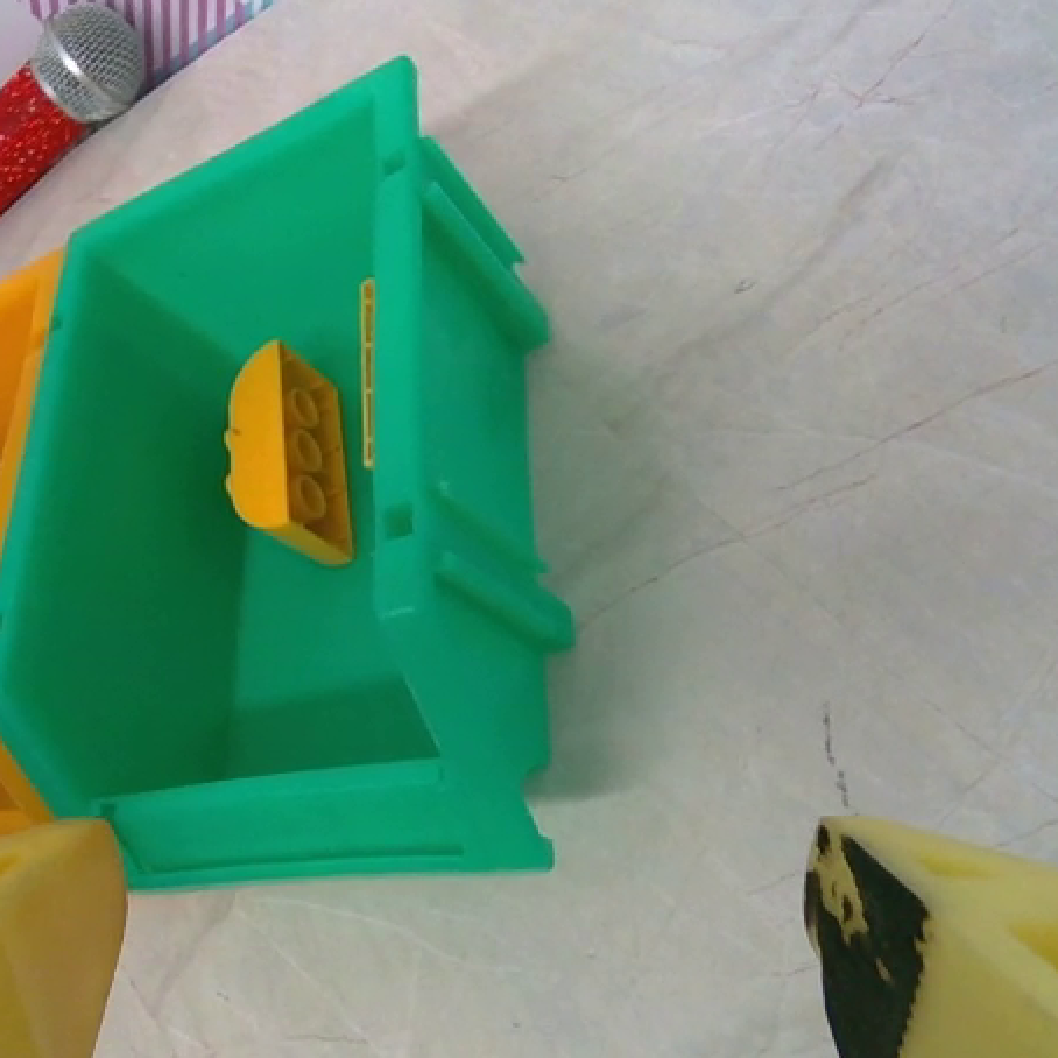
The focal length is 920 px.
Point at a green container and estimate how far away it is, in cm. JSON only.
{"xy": [269, 714], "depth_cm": 26.3}
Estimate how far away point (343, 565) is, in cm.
27.0
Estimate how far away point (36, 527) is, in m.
0.225
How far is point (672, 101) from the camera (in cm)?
27.3
